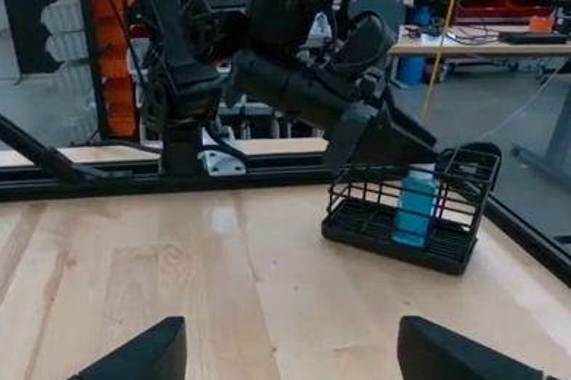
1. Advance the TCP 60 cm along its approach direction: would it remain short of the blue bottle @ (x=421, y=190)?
no
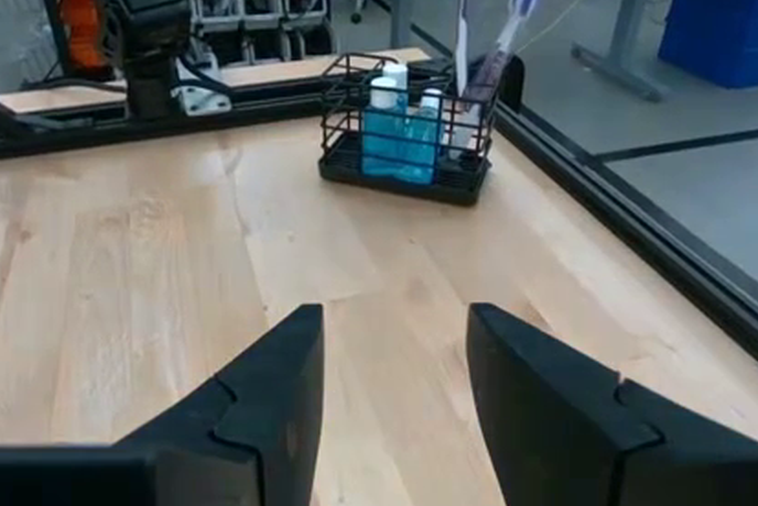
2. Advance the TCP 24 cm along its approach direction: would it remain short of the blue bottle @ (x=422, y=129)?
yes
